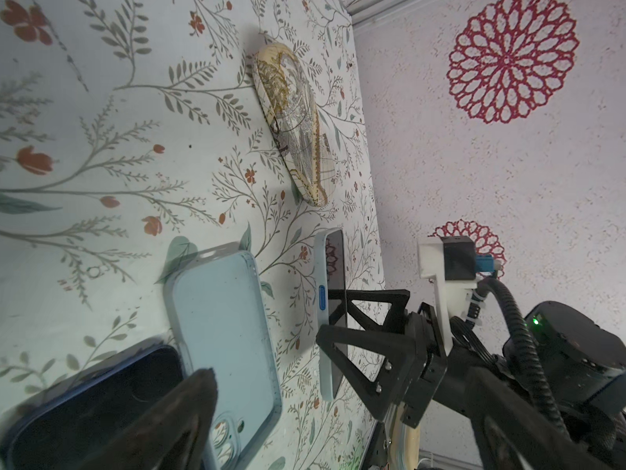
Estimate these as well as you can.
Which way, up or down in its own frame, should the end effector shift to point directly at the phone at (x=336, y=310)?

Down.

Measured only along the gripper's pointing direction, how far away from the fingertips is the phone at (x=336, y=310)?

13.1 centimetres.

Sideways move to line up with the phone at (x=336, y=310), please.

0.9 centimetres left.

